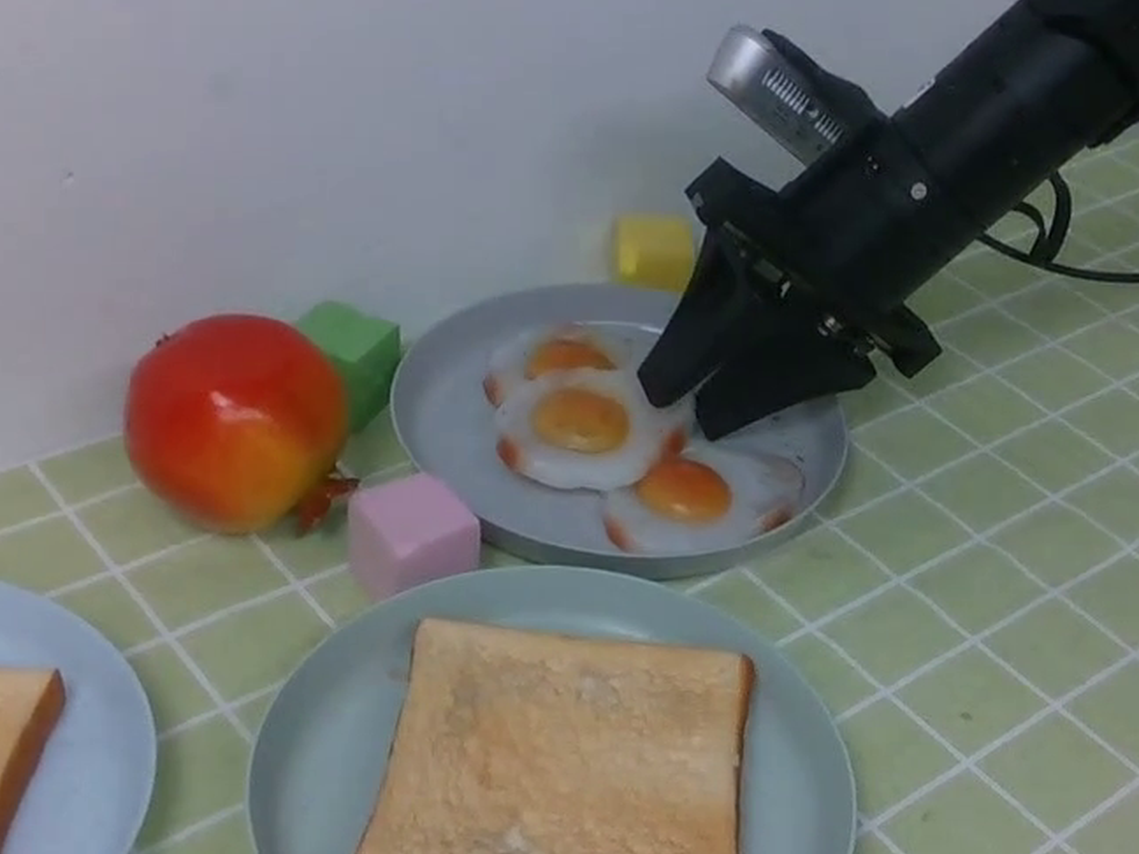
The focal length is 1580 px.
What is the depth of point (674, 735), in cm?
50.3
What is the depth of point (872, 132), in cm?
58.4
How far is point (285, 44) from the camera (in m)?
0.589
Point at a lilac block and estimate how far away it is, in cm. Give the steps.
Location: (410, 519)
Edges: (350, 550), (469, 511)
Size in the image = sqrt((469 - 350)^2 + (550 - 511)^2) = 125 px
Real size: about 4.5 cm
Distance from the camera = focal length * real size / size in the image = 1580 * 4.5 / 125 = 56.9 cm
